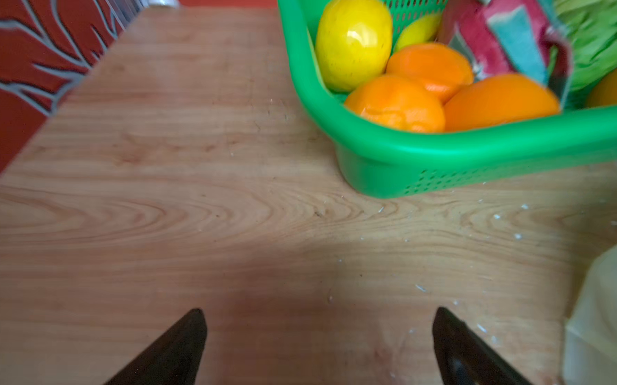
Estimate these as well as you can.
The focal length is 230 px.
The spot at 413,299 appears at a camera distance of 15.1 cm.
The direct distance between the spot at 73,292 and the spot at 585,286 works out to 33.8 cm.
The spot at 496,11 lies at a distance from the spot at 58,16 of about 48.9 cm.
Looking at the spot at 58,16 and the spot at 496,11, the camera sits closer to the spot at 496,11.
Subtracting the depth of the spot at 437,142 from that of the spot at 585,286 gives 5.1 cm.
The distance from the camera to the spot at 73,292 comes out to 16.5 cm.
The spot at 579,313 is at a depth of 14.0 cm.
